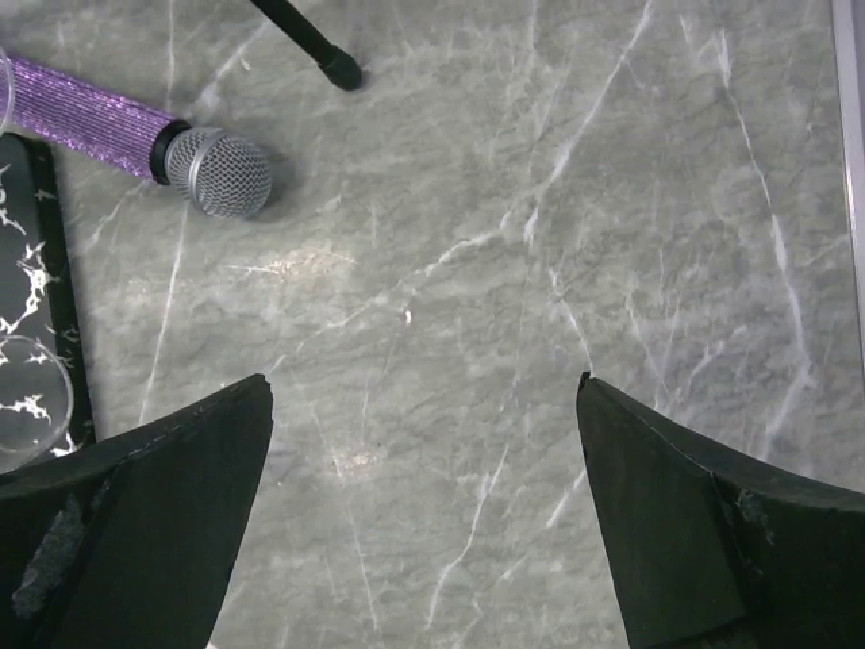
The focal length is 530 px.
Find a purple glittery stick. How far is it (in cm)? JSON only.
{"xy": [110, 127], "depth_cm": 29.8}
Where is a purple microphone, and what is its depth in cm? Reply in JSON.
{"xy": [218, 168], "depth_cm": 28.6}
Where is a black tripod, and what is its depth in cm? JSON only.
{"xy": [341, 68], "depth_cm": 30.4}
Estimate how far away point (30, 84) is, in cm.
30.5
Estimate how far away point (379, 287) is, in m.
0.330
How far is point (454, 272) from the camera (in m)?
0.325
